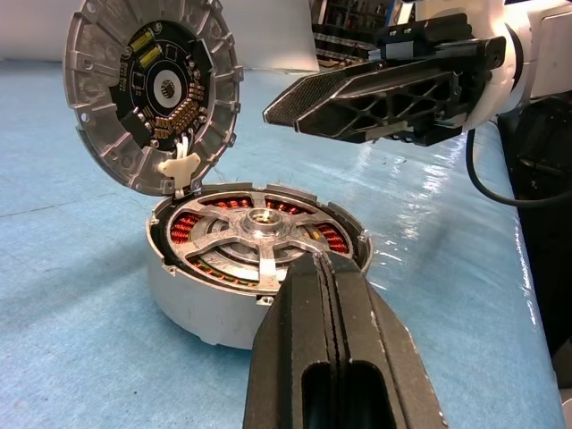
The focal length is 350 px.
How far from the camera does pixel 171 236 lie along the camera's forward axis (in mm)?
136

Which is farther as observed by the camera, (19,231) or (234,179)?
(234,179)

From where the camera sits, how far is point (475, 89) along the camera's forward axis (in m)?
0.167

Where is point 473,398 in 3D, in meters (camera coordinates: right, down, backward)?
(0.071, 0.069, -0.134)

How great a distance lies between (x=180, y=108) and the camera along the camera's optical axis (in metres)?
0.158

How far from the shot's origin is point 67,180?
221 mm

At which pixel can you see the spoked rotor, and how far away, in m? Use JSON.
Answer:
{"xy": [261, 234], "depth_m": 0.145}

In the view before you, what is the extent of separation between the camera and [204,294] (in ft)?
0.368

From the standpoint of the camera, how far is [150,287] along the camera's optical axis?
5.15 inches

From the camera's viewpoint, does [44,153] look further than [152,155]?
Yes

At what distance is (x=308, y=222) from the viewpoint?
165 millimetres

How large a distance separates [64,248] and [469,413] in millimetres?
184

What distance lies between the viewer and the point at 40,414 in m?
0.100

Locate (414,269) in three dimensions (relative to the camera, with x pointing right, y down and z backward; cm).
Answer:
(7.4, 3.0, -20.7)

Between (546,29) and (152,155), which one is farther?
(546,29)

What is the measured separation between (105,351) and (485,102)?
202 mm

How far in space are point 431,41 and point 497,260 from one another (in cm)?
15.2

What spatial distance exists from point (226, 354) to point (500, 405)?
10.6cm
